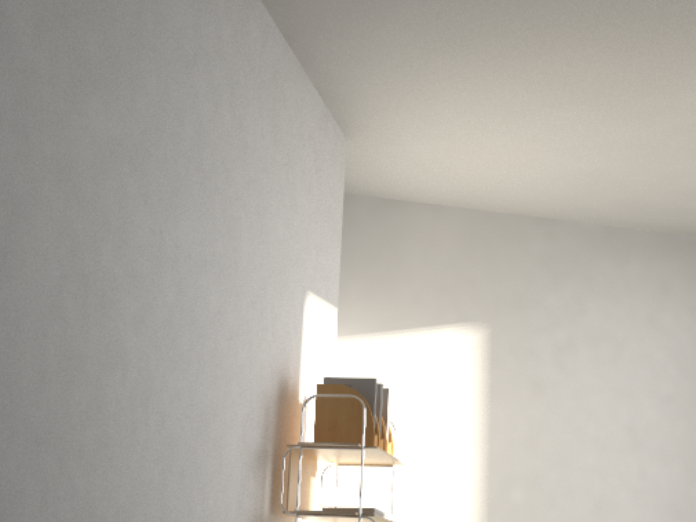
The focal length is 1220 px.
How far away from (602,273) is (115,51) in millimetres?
4317

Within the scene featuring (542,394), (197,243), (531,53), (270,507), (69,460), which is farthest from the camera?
(542,394)

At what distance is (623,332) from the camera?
22.8ft

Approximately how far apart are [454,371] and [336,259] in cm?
127

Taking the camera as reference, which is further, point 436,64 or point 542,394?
point 542,394

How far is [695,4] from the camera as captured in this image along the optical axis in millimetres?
4502

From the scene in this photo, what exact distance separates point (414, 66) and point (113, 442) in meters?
2.45

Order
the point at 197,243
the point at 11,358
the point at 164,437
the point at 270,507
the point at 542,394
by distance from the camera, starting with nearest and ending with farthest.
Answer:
1. the point at 11,358
2. the point at 164,437
3. the point at 197,243
4. the point at 270,507
5. the point at 542,394

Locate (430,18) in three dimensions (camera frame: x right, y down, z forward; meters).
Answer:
(0.32, -0.93, 4.70)

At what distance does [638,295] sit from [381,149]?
1.94m

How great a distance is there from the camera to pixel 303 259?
5169 mm

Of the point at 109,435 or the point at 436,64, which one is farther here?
the point at 436,64

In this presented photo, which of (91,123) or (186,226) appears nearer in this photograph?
(91,123)

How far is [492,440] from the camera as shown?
6614mm

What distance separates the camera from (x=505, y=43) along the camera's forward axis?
488 cm

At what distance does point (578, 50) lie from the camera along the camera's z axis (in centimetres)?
491

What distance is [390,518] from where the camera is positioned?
197 inches

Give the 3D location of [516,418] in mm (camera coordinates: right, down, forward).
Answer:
(916, 856, 6680)

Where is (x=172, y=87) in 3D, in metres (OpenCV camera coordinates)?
(-0.53, -0.53, 3.72)

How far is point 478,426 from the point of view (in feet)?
21.7

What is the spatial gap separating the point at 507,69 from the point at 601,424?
250 cm

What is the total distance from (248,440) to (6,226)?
73.8 inches

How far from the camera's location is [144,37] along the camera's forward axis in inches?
138
